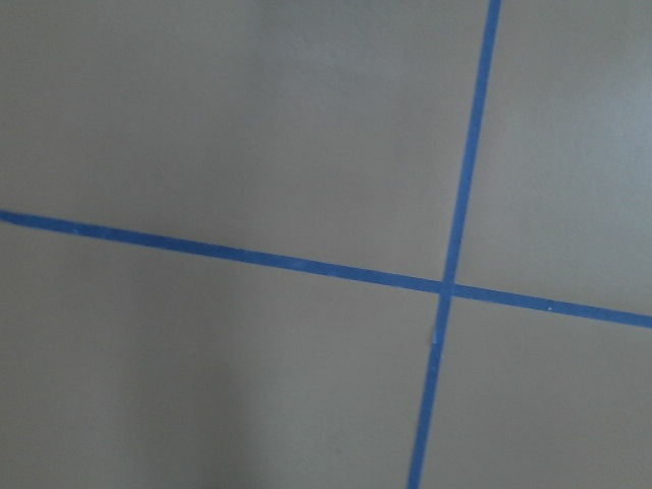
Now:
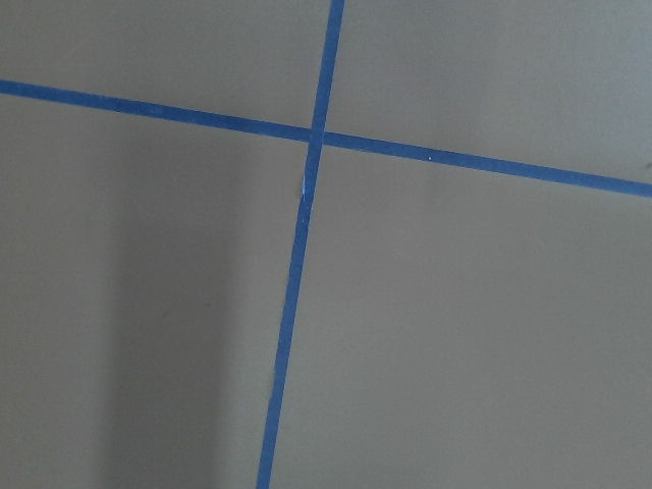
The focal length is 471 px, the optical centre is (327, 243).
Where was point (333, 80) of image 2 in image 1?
[462, 237]
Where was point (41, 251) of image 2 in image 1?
[180, 399]
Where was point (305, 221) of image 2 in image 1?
[435, 369]
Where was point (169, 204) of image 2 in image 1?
[307, 352]
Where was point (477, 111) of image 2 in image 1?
[591, 266]
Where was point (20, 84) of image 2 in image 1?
[169, 237]
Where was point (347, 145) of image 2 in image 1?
[475, 296]
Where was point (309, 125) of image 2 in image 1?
[440, 278]
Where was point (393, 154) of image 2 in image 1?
[517, 305]
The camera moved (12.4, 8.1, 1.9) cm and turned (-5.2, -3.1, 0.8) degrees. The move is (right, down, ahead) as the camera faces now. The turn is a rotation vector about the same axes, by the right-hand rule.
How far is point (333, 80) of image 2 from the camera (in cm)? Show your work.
In image 1: (462, 237)
Lens distortion: small
Without the rotation = (462, 237) rotated by (5.2, 3.1, -0.8) degrees = (490, 191)
Parallax in x = 490 − 333 = 157 px
Pixels from centre = 490 − 327 = 163 px
Depth = (focal length × move right − pixels from centre × move ahead) ÷ parallax = (471 × 12.4 − 163 × 1.9) ÷ 157 = (5840.4 − 309.7) ÷ 157 = 5530.7 ÷ 157 = 35.2 cm
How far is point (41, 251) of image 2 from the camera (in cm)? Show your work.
In image 1: (180, 399)
Lens distortion: small
Without the rotation = (180, 399) rotated by (5.2, 3.1, -0.8) degrees = (213, 353)
Parallax in x = 213 − 41 = 172 px
Pixels from centre = 213 − 327 = -114 px
Depth = (focal length × move right − pixels from centre × move ahead) ÷ parallax = (471 × 12.4 − (-114) × 1.9) ÷ 172 = (5840.4 − (-216.6)) ÷ 172 = 6057 ÷ 172 = 35.2 cm
